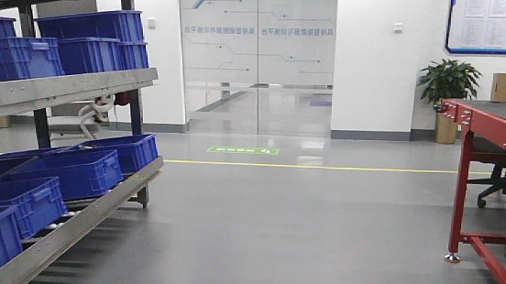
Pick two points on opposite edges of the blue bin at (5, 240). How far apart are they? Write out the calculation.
Physical size ≈ 17.3 cm
Edge pixels: (5, 207), (5, 262)
Size in pixels = 262 - 207 = 55 px
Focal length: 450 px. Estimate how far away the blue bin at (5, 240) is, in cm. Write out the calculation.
Depth = focal length × physical size / size in pixels = 450 × 17.3 / 55 = 141.5 cm
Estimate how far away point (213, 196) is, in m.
3.225
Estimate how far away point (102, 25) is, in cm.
230.1
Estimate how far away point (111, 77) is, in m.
2.074
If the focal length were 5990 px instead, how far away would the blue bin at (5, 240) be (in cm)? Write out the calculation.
Depth = focal length × physical size / size in pixels = 5990 × 17.3 / 55 = 1884.1 cm
